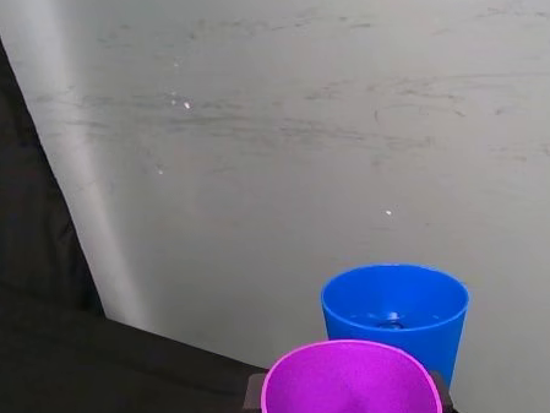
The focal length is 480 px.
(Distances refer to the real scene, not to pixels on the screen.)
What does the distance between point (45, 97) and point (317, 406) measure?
917 millimetres

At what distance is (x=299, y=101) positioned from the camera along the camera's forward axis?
0.652m

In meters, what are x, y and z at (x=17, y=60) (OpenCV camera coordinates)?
(-0.442, -0.251, 0.876)

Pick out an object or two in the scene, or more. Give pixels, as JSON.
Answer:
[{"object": "blue cup", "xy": [398, 318]}]

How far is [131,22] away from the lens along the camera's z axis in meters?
0.753

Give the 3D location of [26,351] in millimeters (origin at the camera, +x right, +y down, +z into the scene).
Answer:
(-255, 150, 506)

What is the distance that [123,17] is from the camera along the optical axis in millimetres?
757

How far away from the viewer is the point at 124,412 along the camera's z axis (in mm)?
407

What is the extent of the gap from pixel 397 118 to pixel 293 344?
1.466 ft

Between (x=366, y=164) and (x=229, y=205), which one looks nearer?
(x=366, y=164)

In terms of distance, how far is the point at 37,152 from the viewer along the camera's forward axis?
834mm

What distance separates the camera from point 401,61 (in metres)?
0.563

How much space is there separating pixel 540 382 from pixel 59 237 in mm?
805

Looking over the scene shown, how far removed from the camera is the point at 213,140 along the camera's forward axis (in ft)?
2.469

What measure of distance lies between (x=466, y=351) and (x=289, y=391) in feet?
1.970

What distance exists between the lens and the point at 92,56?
2.693 feet

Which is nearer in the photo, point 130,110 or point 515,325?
point 515,325

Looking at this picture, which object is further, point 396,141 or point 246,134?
point 246,134
